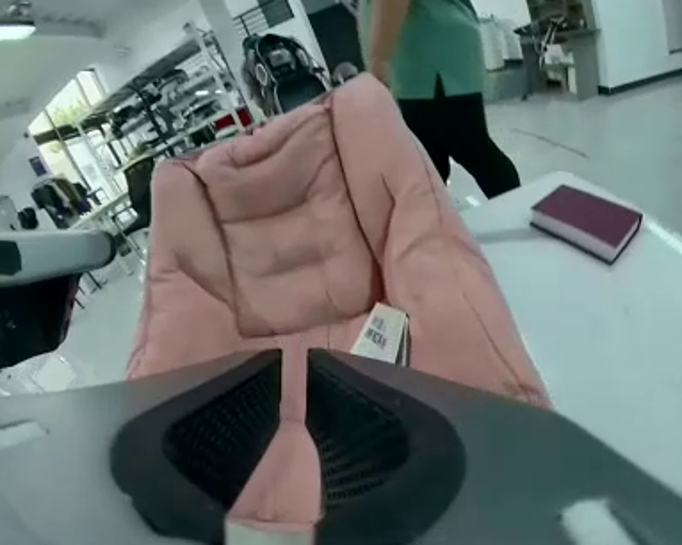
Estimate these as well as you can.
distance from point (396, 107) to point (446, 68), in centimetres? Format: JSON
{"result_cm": 38}
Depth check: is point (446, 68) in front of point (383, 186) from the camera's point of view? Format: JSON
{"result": false}
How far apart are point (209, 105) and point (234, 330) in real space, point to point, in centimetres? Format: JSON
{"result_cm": 268}
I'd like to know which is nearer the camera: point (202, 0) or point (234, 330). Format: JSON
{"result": "point (234, 330)"}
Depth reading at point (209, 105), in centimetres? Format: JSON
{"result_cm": 221}
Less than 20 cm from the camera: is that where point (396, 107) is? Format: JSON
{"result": false}
